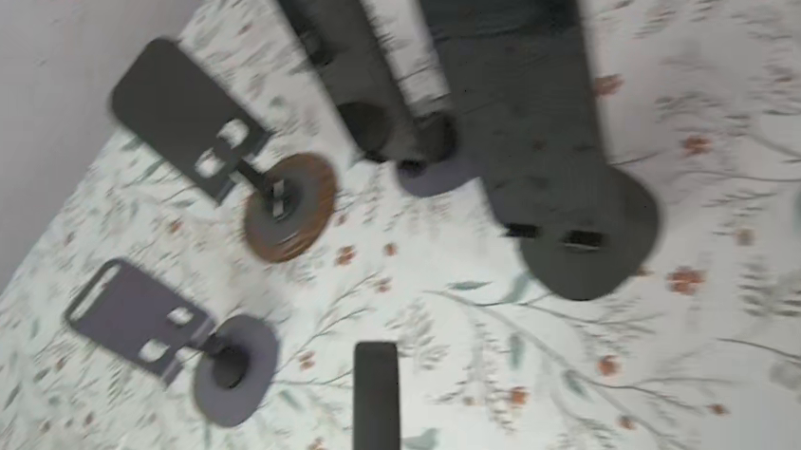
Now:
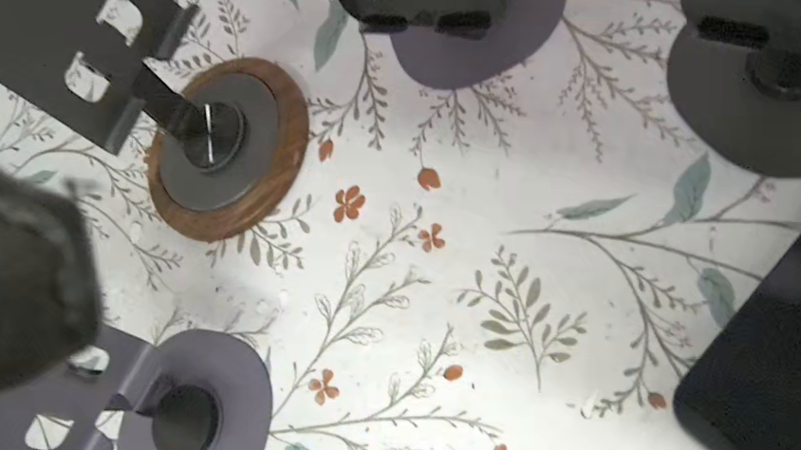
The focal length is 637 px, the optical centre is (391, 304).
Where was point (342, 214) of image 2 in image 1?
[340, 261]
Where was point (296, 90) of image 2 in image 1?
[333, 180]
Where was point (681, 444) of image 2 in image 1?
[474, 428]
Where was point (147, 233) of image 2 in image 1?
[235, 250]
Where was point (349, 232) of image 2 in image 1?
[341, 272]
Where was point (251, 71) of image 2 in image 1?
[311, 163]
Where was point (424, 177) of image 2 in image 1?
[389, 247]
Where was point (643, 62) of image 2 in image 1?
hidden
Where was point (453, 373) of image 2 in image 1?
hidden
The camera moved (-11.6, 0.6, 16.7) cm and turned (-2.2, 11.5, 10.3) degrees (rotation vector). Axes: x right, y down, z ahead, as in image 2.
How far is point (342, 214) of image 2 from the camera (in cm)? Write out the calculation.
In image 1: (340, 261)
Lens distortion: small
Without the rotation = (340, 261) rotated by (2.2, -11.5, -10.3) degrees = (198, 256)
Disparity in x = 198 - 342 = -144 px
Pixels from centre = 198 - 391 = -193 px
Depth = (focal length * move right - pixels from centre * move ahead) / disparity = (637 * (-11.6) - (-193) * 16.7) / (-144) = (-7389.2 - (-3223.1)) / (-144) = -4166.1 / (-144) = 28.9 cm
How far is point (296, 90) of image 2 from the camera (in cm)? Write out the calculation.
In image 1: (333, 180)
Lens distortion: small, but non-square pixels can throw off triangulation
Estimated depth: about 31.7 cm
